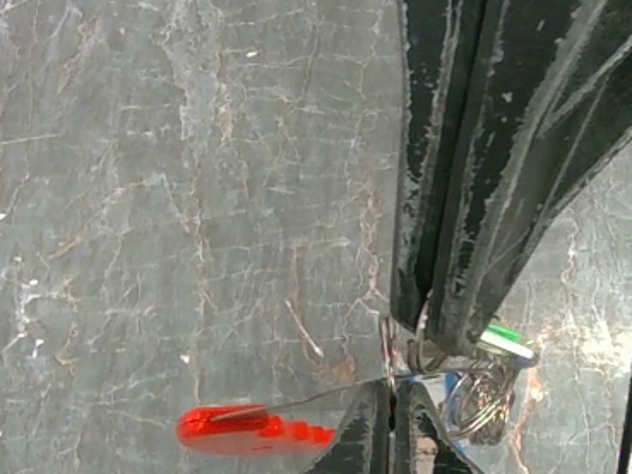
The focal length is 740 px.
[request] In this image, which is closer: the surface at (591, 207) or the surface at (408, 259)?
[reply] The surface at (408, 259) is nearer.
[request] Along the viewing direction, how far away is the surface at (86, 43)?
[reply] It's roughly 43.3 cm from the lens.
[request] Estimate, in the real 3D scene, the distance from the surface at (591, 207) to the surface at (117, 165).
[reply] Best guess: 24.6 cm.
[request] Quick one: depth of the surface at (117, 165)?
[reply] Around 40.5 cm.
